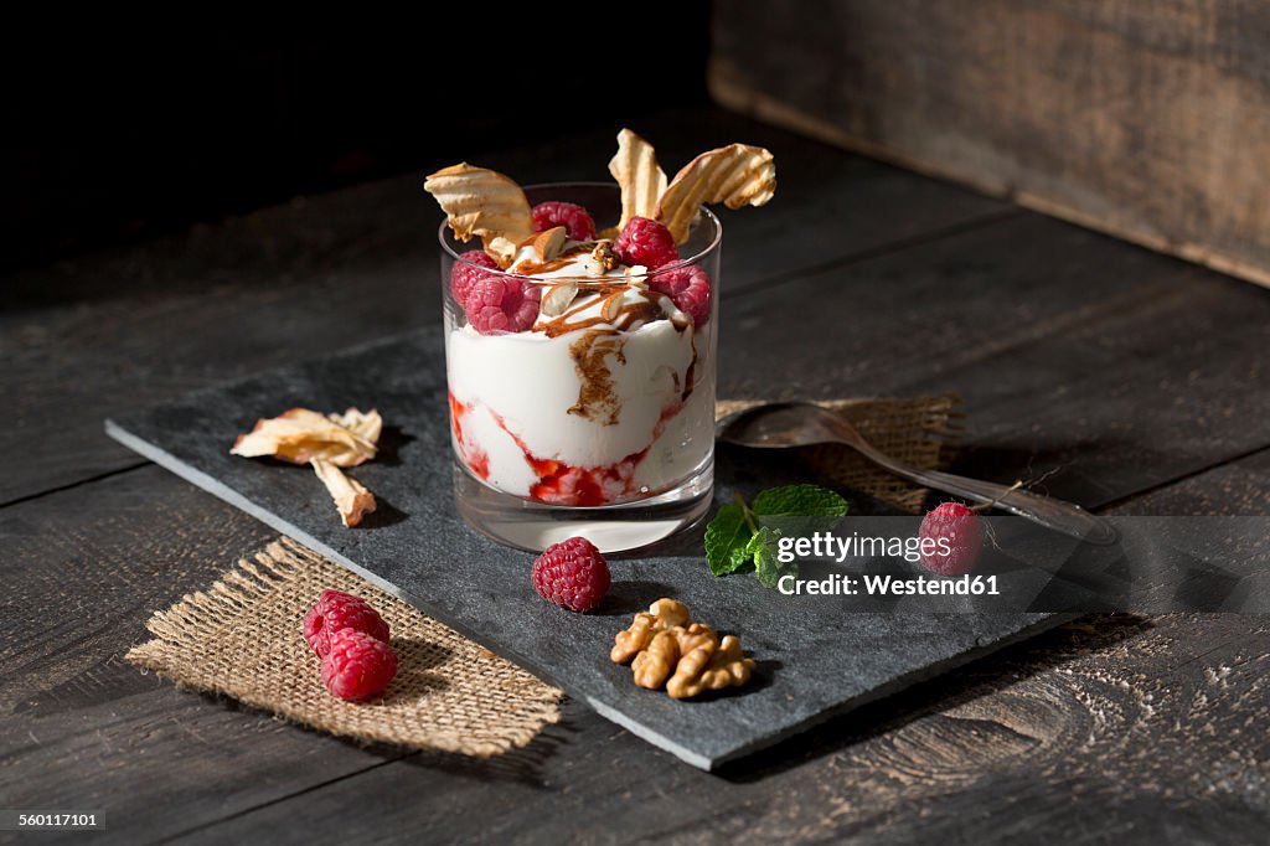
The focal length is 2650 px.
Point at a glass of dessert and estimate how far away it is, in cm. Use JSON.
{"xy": [586, 342], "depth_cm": 71.3}
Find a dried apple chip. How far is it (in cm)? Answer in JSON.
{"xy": [314, 437], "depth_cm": 82.0}
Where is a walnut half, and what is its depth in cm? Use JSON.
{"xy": [680, 653], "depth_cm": 69.4}
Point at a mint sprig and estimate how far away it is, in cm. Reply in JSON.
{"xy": [759, 537], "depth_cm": 74.7}
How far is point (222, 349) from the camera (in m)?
0.960
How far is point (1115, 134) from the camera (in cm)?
107.7
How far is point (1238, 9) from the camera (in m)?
0.998
